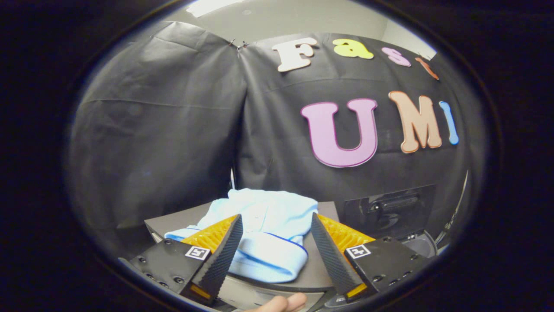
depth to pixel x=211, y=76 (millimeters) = 440
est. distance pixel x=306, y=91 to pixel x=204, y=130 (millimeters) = 456
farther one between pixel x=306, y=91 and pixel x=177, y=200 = pixel x=306, y=91
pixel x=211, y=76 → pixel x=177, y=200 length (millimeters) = 555
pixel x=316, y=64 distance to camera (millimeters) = 513
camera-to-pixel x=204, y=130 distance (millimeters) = 435
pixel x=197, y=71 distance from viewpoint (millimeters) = 378
